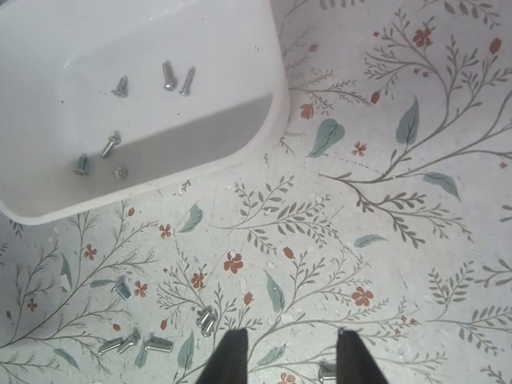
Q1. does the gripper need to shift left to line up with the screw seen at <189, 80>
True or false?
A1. true

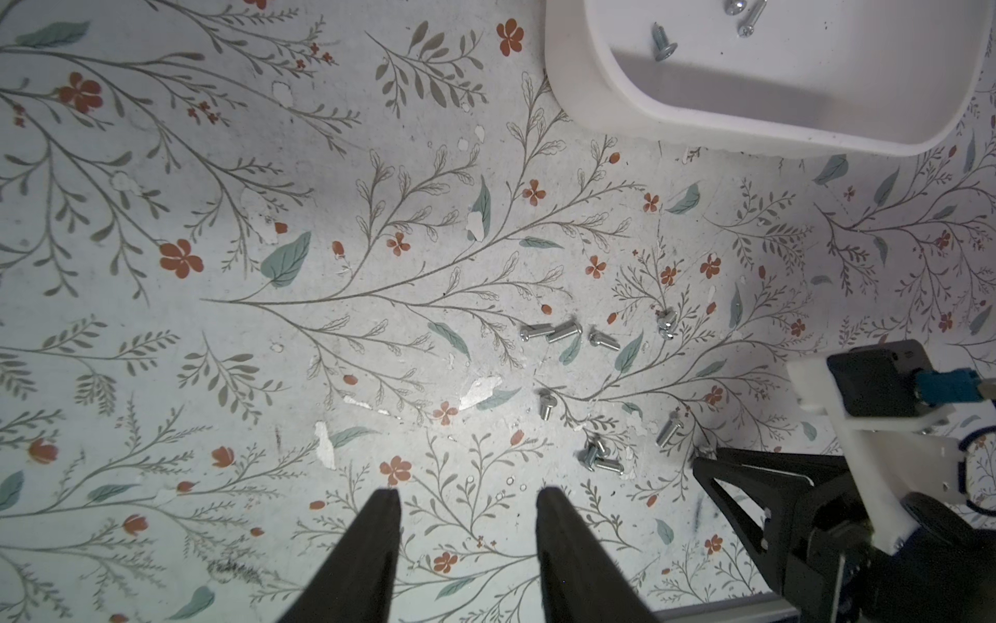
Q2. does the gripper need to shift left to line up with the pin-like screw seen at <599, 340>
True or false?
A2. false

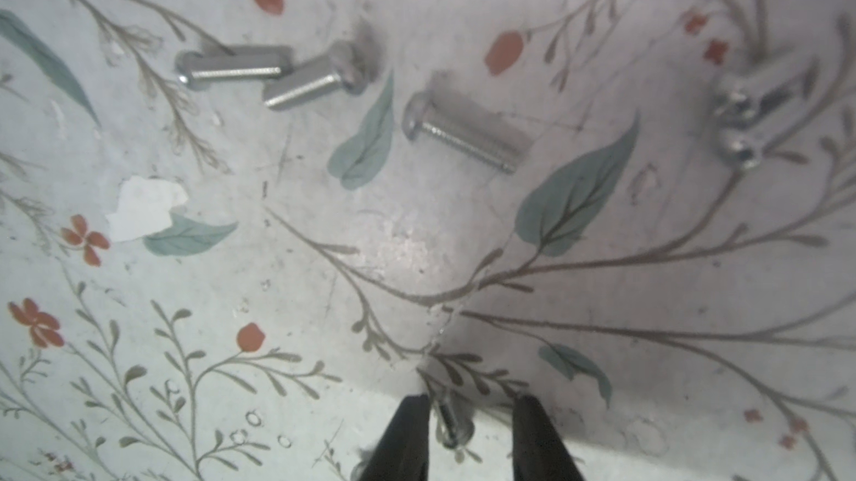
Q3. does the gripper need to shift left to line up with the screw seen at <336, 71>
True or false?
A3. true

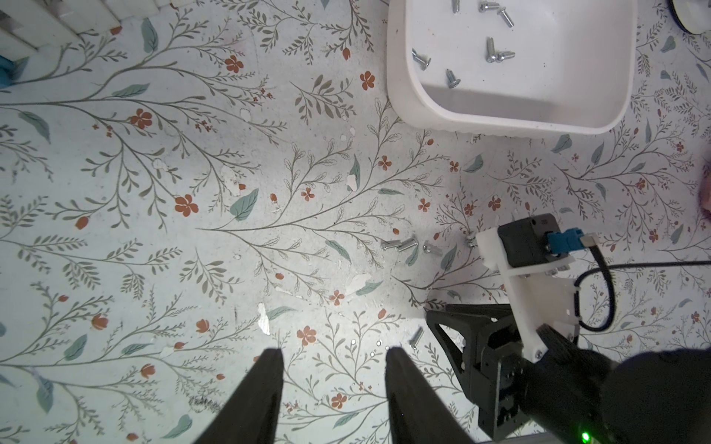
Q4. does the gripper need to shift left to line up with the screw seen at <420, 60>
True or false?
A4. false

